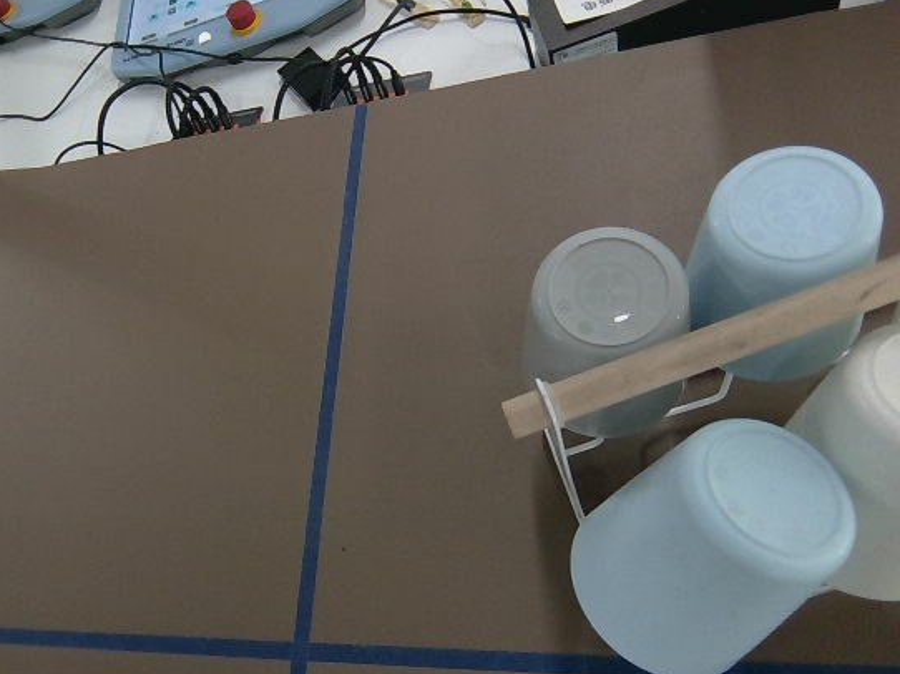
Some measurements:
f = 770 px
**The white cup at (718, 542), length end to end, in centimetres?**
10.3 centimetres

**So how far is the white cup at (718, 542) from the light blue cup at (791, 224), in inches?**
4.8 inches

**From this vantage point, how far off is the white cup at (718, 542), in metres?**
0.233 metres

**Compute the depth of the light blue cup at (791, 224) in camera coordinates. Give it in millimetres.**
278 millimetres

